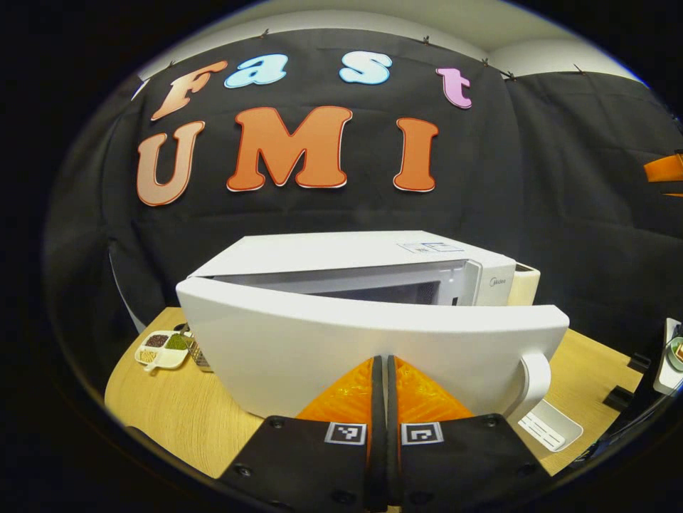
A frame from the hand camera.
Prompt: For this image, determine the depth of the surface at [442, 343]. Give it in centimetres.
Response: 12.5 cm.

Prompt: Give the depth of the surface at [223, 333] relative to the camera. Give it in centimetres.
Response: 16.9 cm.

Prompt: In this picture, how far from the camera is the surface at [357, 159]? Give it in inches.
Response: 25.7 in.

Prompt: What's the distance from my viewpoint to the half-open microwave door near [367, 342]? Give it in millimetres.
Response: 137 mm.

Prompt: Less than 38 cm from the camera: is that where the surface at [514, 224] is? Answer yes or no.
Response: No.

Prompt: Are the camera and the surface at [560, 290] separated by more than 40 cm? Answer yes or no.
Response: Yes.

